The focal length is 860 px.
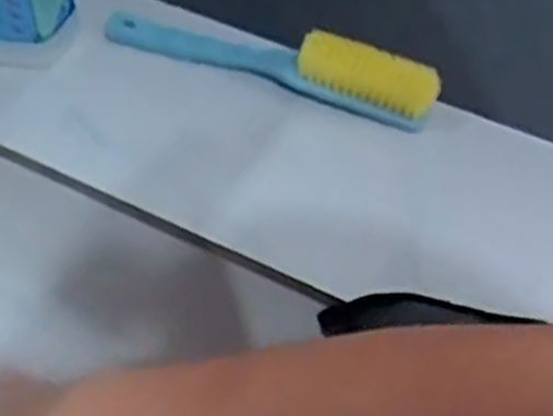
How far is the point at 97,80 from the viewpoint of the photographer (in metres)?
0.566

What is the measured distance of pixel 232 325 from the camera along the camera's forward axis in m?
0.507

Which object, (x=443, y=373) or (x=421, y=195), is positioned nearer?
(x=443, y=373)

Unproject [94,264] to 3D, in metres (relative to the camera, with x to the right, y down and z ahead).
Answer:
(-0.111, 0.035, 0.526)

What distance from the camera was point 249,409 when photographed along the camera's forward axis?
0.346 metres

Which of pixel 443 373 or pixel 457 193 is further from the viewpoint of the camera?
pixel 457 193

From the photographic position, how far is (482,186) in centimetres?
53.1

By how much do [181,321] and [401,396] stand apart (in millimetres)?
222

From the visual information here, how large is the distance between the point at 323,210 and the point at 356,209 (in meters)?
0.020

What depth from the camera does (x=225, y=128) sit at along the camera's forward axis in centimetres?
53.7

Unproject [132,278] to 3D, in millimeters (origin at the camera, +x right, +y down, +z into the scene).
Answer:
(-87, 43, 522)

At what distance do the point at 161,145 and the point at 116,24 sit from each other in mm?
116

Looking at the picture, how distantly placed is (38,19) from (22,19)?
11mm

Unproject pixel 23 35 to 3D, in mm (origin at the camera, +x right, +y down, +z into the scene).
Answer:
(-165, -113, 556)

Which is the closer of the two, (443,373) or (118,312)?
(443,373)

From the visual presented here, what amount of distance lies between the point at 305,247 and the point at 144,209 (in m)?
0.096

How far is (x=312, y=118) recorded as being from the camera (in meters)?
0.550

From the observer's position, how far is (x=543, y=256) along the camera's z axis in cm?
50.4

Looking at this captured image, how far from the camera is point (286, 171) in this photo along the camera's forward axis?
20.65 inches

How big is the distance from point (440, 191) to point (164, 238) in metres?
0.169

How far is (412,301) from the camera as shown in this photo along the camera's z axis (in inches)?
18.13
